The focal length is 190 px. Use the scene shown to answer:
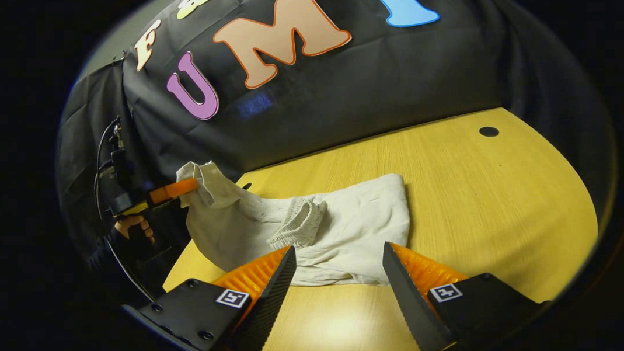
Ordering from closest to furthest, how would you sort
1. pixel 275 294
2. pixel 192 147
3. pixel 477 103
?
pixel 275 294 → pixel 477 103 → pixel 192 147

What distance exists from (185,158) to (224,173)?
255mm

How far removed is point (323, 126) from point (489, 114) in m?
0.57

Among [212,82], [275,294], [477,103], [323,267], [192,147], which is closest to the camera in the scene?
[275,294]

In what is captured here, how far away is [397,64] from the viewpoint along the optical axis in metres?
0.39

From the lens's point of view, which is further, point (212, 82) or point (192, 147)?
point (192, 147)

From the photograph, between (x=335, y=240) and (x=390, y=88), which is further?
(x=390, y=88)

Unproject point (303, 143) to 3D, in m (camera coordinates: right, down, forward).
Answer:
(-0.032, -0.132, 0.686)

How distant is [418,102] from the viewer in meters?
0.45

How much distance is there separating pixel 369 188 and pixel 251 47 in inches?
23.07

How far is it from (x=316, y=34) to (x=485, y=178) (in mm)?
588

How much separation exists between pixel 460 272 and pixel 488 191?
17.2 cm

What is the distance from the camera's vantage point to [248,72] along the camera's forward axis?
20.02 inches

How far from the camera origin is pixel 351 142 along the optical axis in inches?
25.20

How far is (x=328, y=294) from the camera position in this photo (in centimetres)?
24.0

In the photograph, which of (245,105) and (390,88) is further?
(245,105)

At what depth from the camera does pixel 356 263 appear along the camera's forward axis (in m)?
0.22

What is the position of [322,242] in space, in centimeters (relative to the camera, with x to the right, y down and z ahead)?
(1.5, 12.8, 29.8)

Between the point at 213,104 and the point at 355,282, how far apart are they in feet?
2.52

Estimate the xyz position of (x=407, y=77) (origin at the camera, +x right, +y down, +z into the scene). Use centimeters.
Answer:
(25.9, -31.5, 40.7)

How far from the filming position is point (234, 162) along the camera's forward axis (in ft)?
2.77

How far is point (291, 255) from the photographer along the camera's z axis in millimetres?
138

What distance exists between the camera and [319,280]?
0.26 m
